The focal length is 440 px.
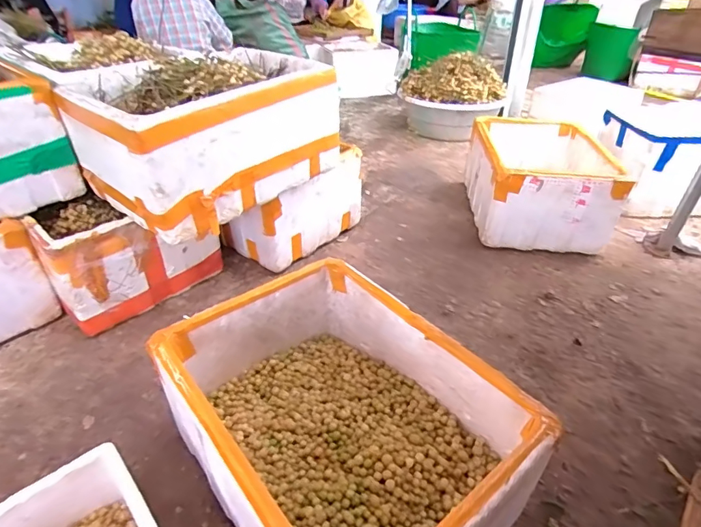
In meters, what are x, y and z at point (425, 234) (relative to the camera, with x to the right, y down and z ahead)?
(0.275, -0.106, 1.621)

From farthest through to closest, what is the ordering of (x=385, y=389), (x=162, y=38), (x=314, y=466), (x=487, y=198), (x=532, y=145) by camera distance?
(x=162, y=38)
(x=532, y=145)
(x=487, y=198)
(x=385, y=389)
(x=314, y=466)

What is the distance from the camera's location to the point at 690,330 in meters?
1.229

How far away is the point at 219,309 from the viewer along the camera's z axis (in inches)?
33.52

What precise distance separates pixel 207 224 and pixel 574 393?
97.0 cm

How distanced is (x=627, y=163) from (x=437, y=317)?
41.44 inches

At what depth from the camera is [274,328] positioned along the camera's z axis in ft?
3.147

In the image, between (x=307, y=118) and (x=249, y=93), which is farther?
(x=307, y=118)

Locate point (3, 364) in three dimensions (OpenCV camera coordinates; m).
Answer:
(-0.816, 0.238, 1.042)

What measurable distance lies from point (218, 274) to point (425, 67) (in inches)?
60.67

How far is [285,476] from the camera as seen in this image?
2.387 ft

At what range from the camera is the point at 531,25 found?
223.3 centimetres

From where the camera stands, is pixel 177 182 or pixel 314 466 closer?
pixel 314 466

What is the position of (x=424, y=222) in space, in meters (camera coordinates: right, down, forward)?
(0.280, -0.157, 1.677)

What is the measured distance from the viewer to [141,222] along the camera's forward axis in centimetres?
106.1

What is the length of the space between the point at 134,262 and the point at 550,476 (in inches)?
42.34

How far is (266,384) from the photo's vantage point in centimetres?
94.6

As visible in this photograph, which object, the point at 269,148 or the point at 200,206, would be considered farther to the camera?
the point at 269,148

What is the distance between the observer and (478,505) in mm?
571

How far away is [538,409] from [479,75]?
6.116 feet

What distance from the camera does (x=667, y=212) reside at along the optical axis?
5.522 feet

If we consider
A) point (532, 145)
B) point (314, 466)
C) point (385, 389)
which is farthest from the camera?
point (532, 145)

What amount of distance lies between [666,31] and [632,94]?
153.2 centimetres
